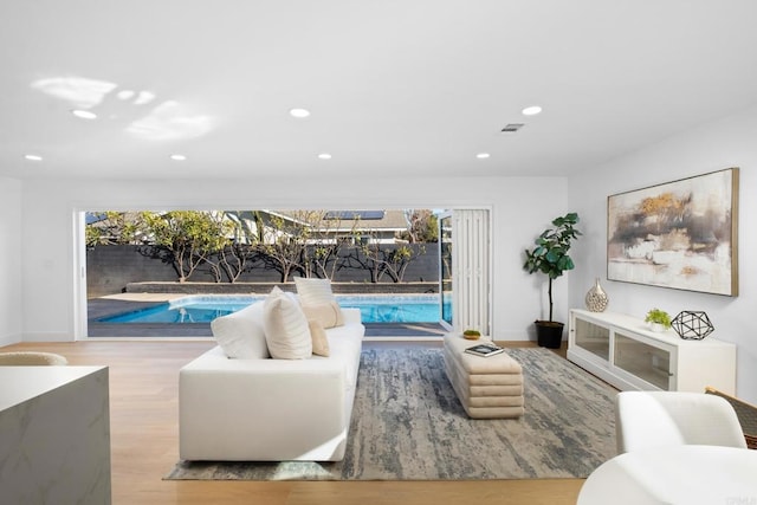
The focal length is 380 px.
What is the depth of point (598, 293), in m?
4.156
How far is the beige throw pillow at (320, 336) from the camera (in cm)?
287.9
